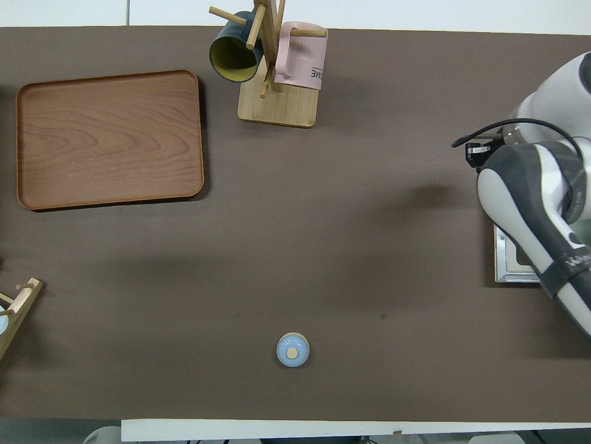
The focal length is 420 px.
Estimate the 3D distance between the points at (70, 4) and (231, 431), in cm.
93.7
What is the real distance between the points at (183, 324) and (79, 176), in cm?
36.5
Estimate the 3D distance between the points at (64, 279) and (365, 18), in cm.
81.6
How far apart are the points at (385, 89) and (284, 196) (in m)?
0.309
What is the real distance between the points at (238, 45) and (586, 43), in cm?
72.5
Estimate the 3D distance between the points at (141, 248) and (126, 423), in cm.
33.9
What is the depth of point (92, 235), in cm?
84.3
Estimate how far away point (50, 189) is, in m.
0.850
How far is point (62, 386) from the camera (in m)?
0.816
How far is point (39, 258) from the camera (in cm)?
84.3
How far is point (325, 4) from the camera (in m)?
0.890
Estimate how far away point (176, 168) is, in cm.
85.1
